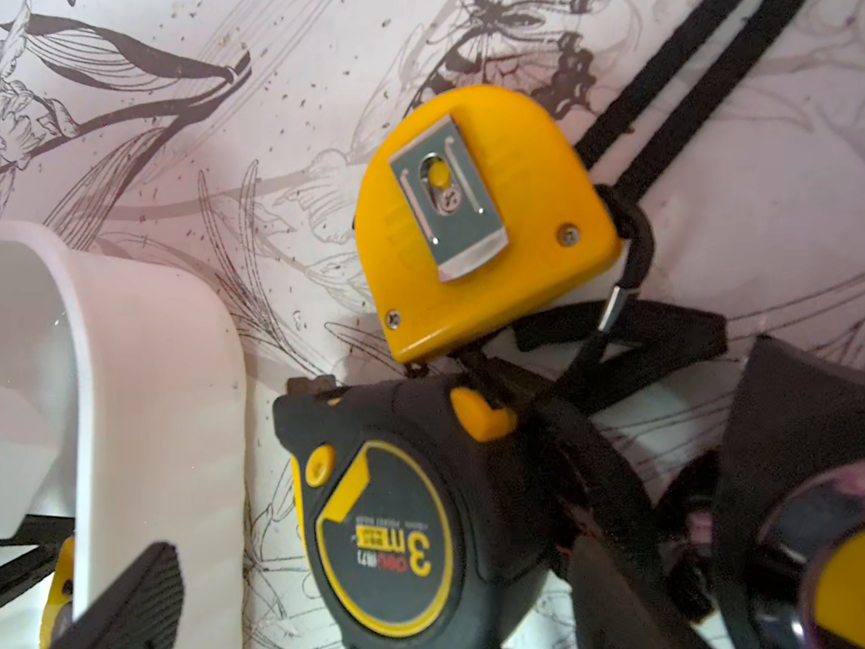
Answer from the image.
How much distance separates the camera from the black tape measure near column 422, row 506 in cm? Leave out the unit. 11.2
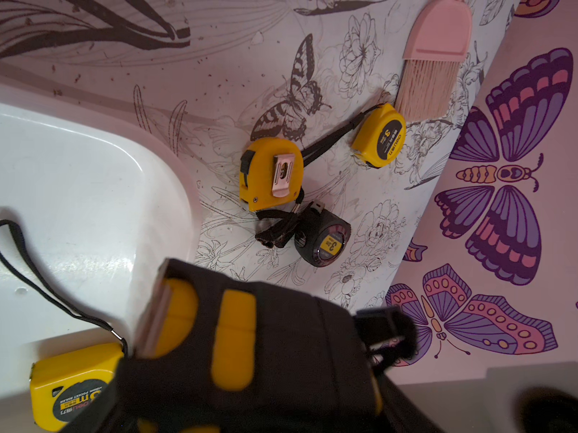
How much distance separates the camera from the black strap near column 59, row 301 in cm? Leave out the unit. 17.2
